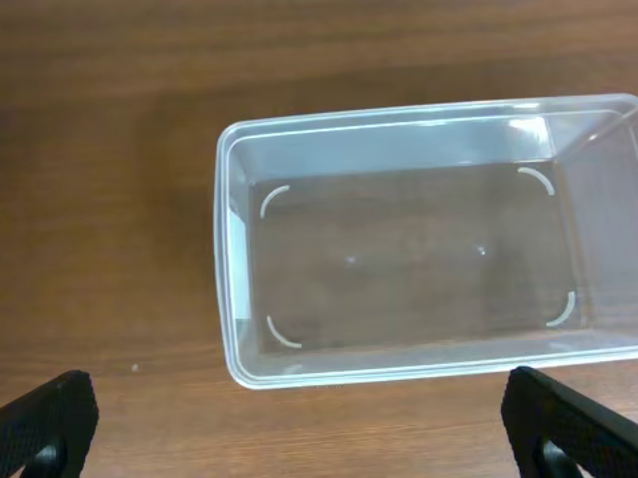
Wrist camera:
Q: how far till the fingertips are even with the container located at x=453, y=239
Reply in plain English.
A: About 282 millimeters along the axis.
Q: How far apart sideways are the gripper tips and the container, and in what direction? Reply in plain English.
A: It's 137 millimeters right.
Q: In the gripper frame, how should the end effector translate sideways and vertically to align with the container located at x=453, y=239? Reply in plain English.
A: You'd move 137 millimeters right and 100 millimeters down.
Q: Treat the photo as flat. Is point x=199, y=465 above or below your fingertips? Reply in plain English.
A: Point x=199, y=465 appears below the fingertips in the photo.
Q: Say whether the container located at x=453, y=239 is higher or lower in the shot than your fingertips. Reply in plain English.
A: In the shot, the container located at x=453, y=239 appears higher than the fingertips.
